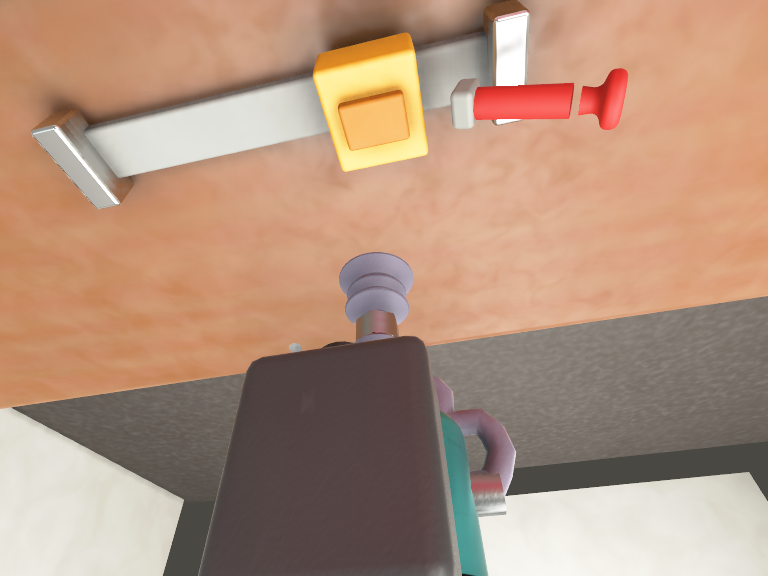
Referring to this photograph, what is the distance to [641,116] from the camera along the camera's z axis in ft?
0.916

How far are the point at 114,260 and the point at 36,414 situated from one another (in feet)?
9.543

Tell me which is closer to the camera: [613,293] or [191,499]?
[613,293]

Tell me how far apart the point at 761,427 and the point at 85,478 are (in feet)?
15.832

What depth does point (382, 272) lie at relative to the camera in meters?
0.127

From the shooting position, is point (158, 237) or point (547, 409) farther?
point (547, 409)

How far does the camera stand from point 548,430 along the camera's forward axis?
2864 millimetres

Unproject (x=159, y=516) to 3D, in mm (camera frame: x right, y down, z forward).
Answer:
(-1871, 1905, 3360)

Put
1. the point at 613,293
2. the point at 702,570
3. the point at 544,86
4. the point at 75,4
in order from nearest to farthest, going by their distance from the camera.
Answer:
1. the point at 544,86
2. the point at 75,4
3. the point at 613,293
4. the point at 702,570

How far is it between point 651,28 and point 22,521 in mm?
3424

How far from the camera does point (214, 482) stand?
338.7 cm

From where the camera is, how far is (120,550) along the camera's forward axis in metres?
2.940

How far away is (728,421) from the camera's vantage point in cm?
285.9

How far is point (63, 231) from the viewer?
33.3 cm

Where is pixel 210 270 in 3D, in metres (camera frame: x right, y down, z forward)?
(-0.159, -0.016, 0.370)

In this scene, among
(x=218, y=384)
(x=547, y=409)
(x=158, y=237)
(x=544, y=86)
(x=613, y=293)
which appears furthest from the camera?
(x=547, y=409)

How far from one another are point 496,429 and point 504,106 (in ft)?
0.556

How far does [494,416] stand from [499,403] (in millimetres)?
179

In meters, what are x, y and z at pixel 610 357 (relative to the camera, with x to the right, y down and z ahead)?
(1.239, 0.380, 2.204)

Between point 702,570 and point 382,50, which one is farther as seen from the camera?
point 702,570

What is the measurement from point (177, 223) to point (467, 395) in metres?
2.340

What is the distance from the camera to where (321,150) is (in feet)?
0.949

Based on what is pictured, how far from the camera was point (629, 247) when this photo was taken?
14.47 inches
